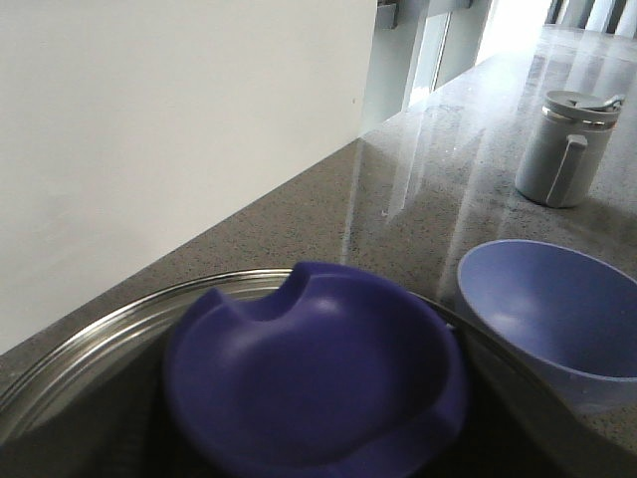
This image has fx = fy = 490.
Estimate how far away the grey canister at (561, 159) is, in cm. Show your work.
Real size ≈ 13.9 cm
Opposite edges: (545, 204), (586, 95)
Size in the image = √((586 − 545)² + (204 − 95)²) = 116 px
Depth = focal length × real size ÷ size in the image = 490 × 13.9 ÷ 116 = 58.7 cm
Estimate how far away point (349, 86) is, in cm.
66.3
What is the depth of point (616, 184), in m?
0.696
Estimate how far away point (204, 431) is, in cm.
8.4
